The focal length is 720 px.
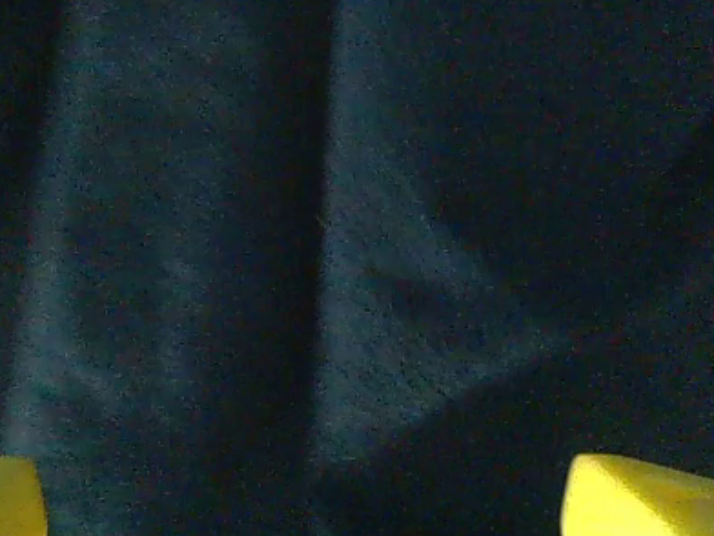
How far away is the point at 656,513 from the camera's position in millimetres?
76

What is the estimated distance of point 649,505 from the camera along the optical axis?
7.8 cm

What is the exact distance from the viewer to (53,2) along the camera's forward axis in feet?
0.511

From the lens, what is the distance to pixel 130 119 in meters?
0.146

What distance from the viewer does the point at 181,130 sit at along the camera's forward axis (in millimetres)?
147

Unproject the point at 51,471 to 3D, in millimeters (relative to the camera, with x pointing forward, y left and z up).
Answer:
(152, 67, -44)

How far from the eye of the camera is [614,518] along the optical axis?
0.085m

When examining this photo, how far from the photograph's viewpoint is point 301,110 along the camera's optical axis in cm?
14.8

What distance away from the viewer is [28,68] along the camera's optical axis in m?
0.158

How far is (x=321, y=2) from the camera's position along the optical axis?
14.5 centimetres
